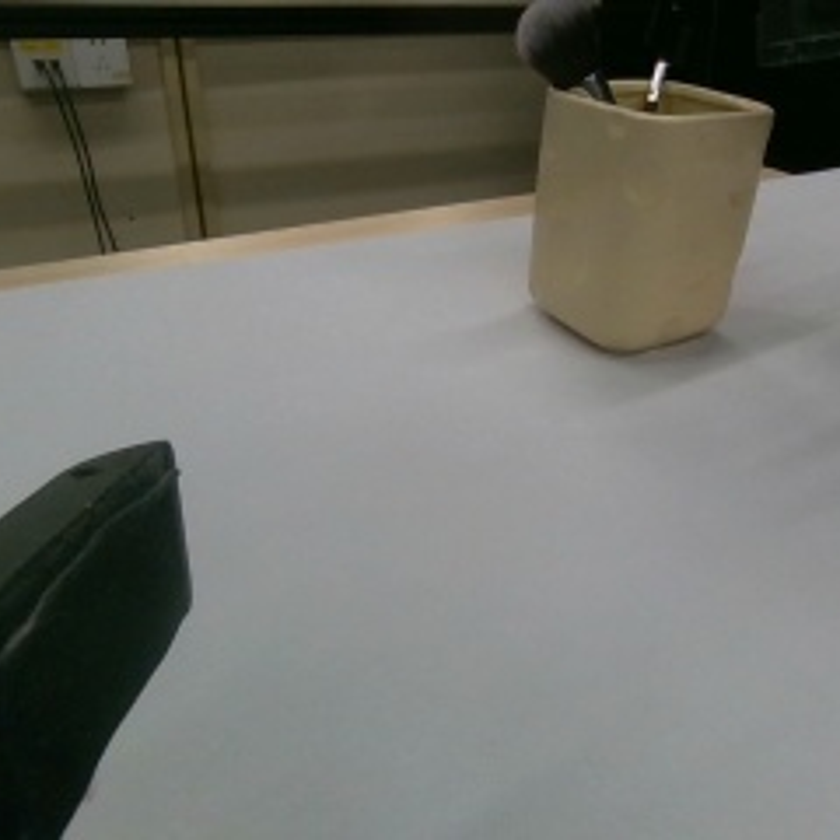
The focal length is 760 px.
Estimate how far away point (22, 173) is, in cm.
128.4
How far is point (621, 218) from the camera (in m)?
0.321
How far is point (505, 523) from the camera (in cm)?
25.6
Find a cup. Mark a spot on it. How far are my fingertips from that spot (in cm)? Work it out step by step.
Where the fingertips would meet: at (527, 471), depth ≈ 11.4 cm
Cup: at (649, 176), depth ≈ 30.9 cm
Forward = object depth - fingertip depth = 30.9 - 11.4 = 19.5 cm
Right of the fingertips ≈ 6.6 cm
Down from the fingertips ≈ -10.7 cm
Total distance = √(forward² + right² + down²) = √(19.5² + 6.6² + (-10.7)²) = 23.2 cm
